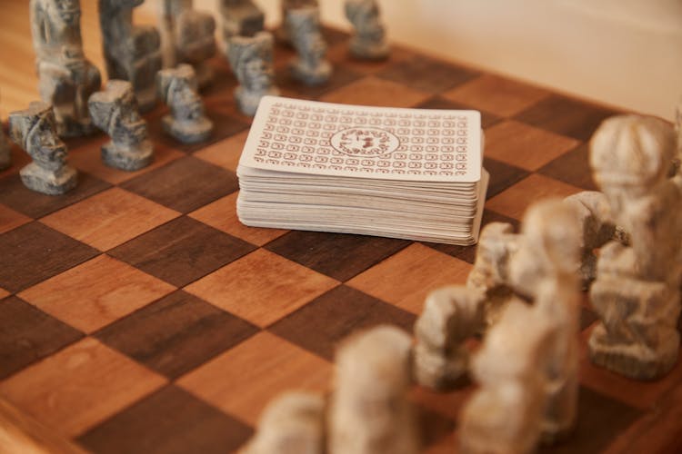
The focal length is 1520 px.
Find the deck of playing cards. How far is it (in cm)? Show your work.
Pixel: (363, 171)
Endpoints: (239, 162), (486, 180)
Span in the image = sqrt((486 - 239)**2 + (180 - 162)**2) = 248 px
Physical span ~ 9.0 cm
Depth = focal length * physical span / span in the image = 1520 * 9.0 / 248 = 55.2 cm
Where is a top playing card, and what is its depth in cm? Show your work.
Pixel: (365, 142)
Endpoints: (248, 134), (481, 147)
Span in the image = sqrt((481 - 248)**2 + (147 - 134)**2) = 233 px
Physical span ~ 8.7 cm
Depth = focal length * physical span / span in the image = 1520 * 8.7 / 233 = 56.8 cm
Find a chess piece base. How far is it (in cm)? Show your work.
Pixel: (48, 179)
Endpoints: (21, 177), (76, 182)
Span in the image = sqrt((76 - 21)**2 + (182 - 177)**2) = 55 px
Physical span ~ 2.1 cm
Depth = focal length * physical span / span in the image = 1520 * 2.1 / 55 = 58.0 cm
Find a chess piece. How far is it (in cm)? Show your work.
Pixel: (446, 335)
Endpoints: (431, 388), (461, 285)
Span in the image = sqrt((461 - 431)**2 + (388 - 285)**2) = 107 px
Physical span ~ 3.3 cm
Depth = focal length * physical span / span in the image = 1520 * 3.3 / 107 = 46.9 cm
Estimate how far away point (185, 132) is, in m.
0.621
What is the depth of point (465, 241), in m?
0.549
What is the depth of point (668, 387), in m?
0.484
